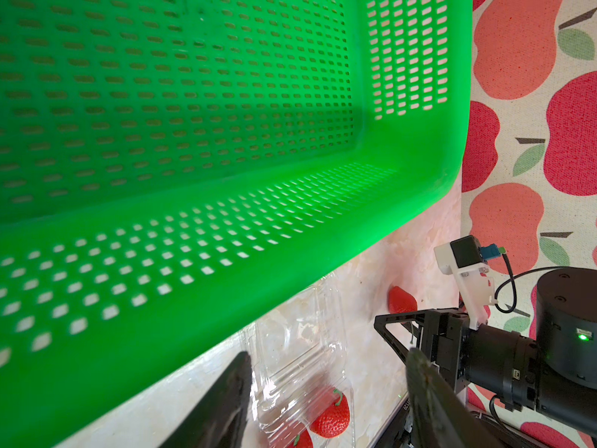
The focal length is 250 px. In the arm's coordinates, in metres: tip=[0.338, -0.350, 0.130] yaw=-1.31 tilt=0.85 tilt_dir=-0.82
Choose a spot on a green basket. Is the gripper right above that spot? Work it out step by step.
Green basket: pixel (206, 145)
Going straight down, the gripper lands at: (212, 286)
Offset right in the image ≈ -0.001 m
Offset up in the image ≈ 0.088 m
Image right, in the arm's axes = (cos(yaw), sin(yaw)) = (cos(-1.31), sin(-1.31)) = (0.258, -0.966)
Image up, in the arm's axes = (-sin(yaw), cos(yaw)) = (0.966, 0.258)
Move = offset right × image right + offset up × image up = -0.001 × (0.258, -0.966) + 0.088 × (0.966, 0.258) = (0.085, 0.024) m
New position = tip + move = (0.338, -0.350) + (0.085, 0.024) = (0.423, -0.326) m
Distance to move = √(0.085² + 0.024²) = 0.088 m
Lined up (within 0.02 m)? 0.088 ≥ 0.02, so no
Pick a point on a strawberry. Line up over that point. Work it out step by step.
Strawberry: pixel (331, 423)
Going straight down, the gripper lands at: (212, 286)
Offset right in the image ≈ 0.090 m
Offset up in the image ≈ -0.142 m
Image right, in the arm's axes = (cos(yaw), sin(yaw)) = (cos(-1.31), sin(-1.31)) = (0.258, -0.966)
Image up, in the arm's axes = (-sin(yaw), cos(yaw)) = (0.966, 0.258)
Move = offset right × image right + offset up × image up = 0.090 × (0.258, -0.966) + (-0.142) × (0.966, 0.258) = (-0.114, -0.124) m
New position = tip + move = (0.338, -0.350) + (-0.114, -0.124) = (0.224, -0.474) m
Distance to move = √((-0.114)² + (-0.124)²) = 0.168 m
Lined up before moving (within 0.02 m)? 0.168 ≥ 0.02, so no
